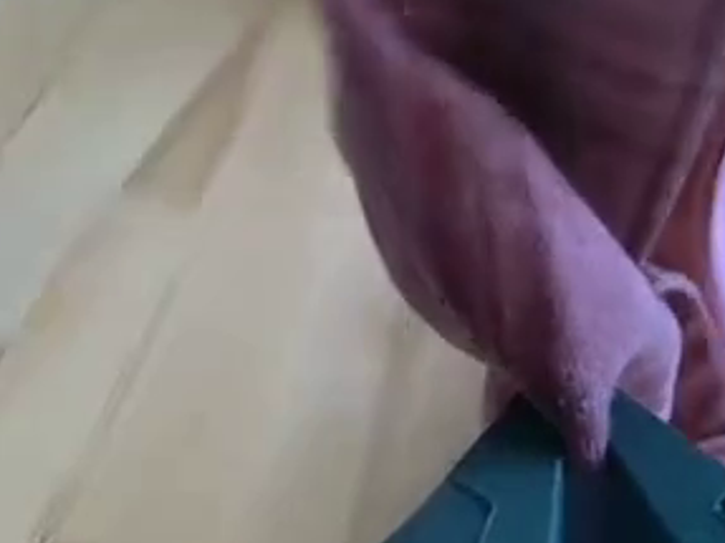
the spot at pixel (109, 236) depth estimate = 0.310m.
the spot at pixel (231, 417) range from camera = 0.265m.
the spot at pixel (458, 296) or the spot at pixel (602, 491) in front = The spot at pixel (602, 491).
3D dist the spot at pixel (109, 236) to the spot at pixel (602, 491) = 0.256m.
